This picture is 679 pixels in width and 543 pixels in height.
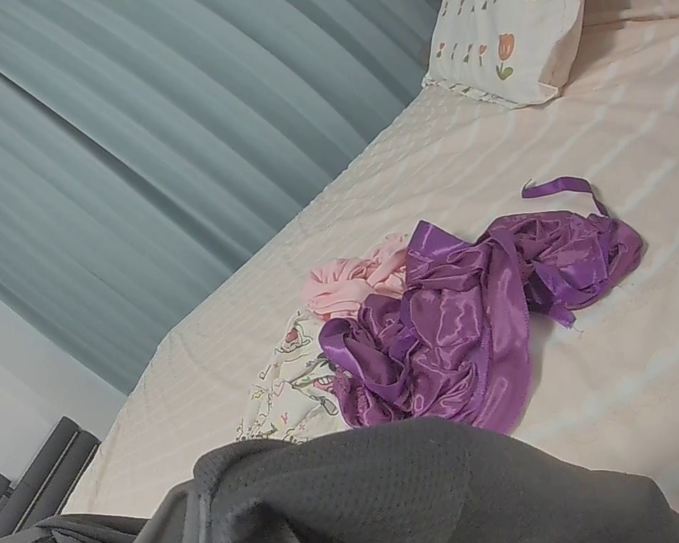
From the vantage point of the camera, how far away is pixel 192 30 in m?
1.284

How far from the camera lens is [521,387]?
30.8 centimetres

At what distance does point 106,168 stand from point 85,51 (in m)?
0.599

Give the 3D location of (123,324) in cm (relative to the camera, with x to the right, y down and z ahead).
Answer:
(-143.5, 36.0, 218.8)

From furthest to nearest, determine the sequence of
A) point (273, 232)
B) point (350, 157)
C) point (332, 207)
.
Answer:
point (273, 232) > point (350, 157) > point (332, 207)

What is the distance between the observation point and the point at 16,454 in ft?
5.969

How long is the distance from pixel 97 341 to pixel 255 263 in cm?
180.6

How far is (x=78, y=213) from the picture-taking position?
1.720 m

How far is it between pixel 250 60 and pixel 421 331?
1.400 metres

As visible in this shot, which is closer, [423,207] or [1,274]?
[423,207]

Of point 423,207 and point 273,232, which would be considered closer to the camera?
point 423,207

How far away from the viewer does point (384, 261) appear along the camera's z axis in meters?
0.540

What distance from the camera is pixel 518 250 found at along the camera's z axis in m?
0.392

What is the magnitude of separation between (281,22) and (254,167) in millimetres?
623

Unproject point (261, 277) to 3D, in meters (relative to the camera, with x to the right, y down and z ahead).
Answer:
(-0.246, 0.018, 1.173)

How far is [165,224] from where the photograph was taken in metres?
1.766

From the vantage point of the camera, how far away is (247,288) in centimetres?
119.7

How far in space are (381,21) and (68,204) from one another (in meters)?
1.824

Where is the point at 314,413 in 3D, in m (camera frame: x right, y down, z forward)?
(-0.022, 0.152, 0.390)

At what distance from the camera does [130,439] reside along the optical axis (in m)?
0.973

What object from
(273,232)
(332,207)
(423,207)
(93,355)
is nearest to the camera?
(423,207)

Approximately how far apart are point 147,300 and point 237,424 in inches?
68.90
